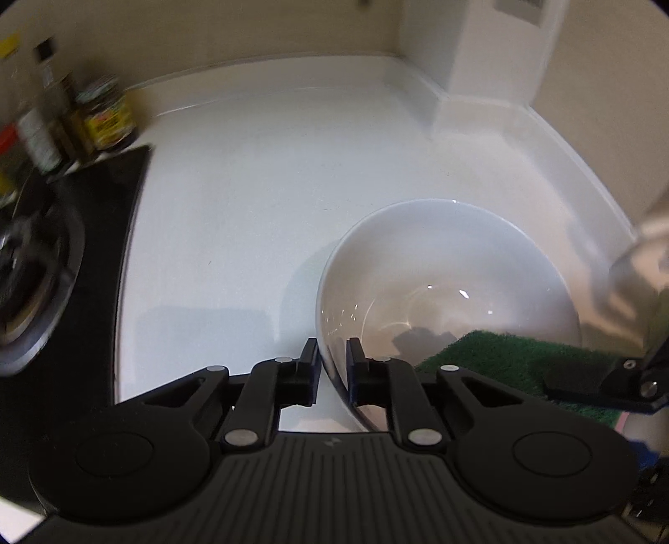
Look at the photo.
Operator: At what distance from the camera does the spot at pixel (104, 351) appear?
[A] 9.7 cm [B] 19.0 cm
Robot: B
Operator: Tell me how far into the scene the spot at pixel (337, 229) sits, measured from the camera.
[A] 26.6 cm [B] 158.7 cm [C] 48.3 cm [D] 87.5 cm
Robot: A
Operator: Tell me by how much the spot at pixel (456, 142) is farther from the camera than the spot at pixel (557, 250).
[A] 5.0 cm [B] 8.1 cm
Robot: B
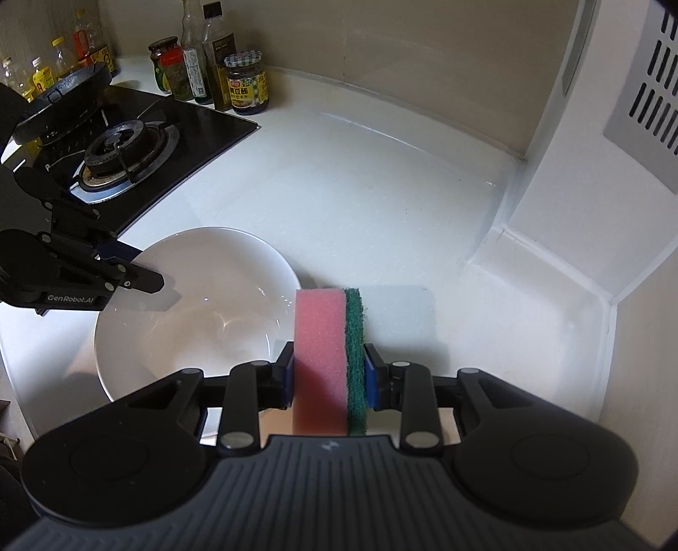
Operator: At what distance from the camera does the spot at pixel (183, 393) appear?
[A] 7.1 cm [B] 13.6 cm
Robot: A
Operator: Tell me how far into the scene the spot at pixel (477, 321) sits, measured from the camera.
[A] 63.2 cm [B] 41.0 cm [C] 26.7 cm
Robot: C
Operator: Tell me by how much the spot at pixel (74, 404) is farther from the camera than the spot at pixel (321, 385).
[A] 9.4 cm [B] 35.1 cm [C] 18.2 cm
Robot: A
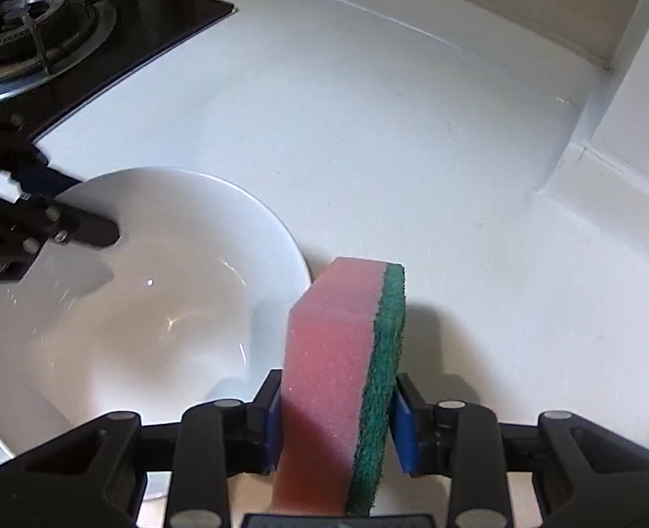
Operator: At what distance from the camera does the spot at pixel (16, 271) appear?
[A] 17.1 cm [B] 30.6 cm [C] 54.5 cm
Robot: A
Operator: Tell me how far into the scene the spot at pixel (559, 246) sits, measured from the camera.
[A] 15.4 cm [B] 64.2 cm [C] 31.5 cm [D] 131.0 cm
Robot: C
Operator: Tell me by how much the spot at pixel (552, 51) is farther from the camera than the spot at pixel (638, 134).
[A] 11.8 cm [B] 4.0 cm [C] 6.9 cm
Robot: A
